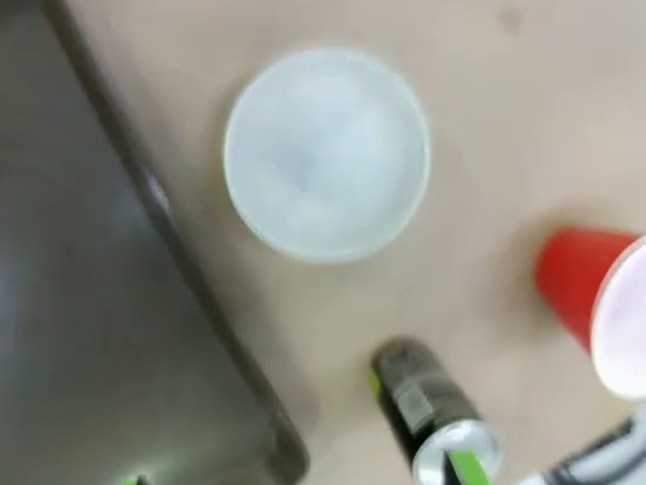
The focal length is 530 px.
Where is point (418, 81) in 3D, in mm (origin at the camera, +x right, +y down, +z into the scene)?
(65, -108, 346)

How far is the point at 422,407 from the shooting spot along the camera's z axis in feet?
0.960

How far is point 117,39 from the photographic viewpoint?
0.289m

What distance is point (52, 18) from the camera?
0.265 metres

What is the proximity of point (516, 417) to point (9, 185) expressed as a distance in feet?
1.444

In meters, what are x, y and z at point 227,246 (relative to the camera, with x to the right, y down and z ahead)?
(-0.060, 0.003, 0.337)

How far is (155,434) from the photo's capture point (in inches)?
13.97

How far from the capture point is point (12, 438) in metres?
0.329

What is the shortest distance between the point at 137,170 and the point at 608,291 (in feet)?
0.940

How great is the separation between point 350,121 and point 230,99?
0.075 metres

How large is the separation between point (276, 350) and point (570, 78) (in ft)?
0.981

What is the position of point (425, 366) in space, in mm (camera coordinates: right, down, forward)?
(68, 80, 339)

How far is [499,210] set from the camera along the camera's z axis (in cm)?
38.3

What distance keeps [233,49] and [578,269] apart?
258 mm

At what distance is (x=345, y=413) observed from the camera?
0.389 meters

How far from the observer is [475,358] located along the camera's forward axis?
40.9cm

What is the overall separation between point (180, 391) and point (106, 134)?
180 mm

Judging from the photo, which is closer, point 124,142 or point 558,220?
point 124,142

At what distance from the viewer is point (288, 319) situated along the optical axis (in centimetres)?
35.9
